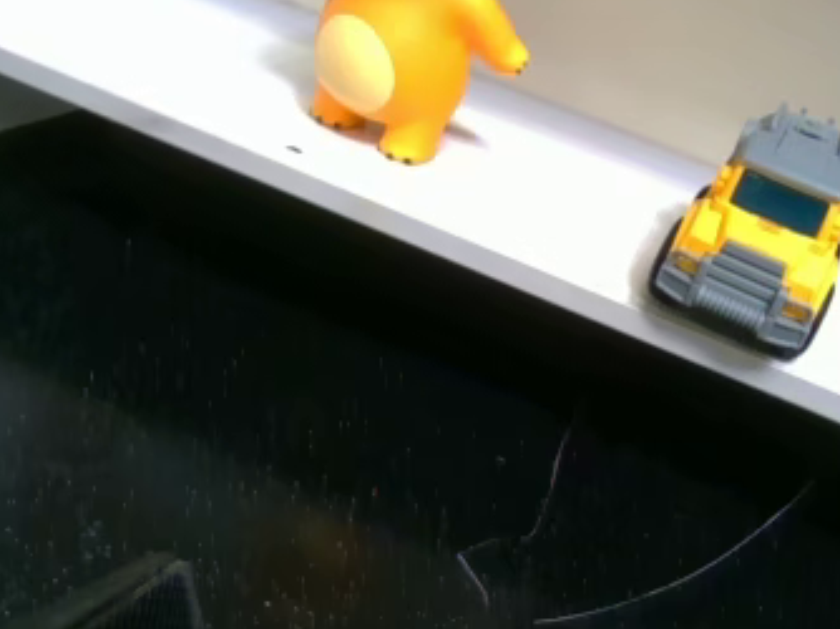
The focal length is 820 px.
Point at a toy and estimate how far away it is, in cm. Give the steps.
Position in the image: (413, 13)
Opposite edges: (318, 38), (519, 38)
Size in the image = 519 - 318 = 201 px
True size ~ 8.2 cm
Distance from the camera = focal length * true size / size in the image = 820 * 8.2 / 201 = 33.5 cm
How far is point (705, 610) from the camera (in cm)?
32.2
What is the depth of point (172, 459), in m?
0.308
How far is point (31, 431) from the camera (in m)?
0.299
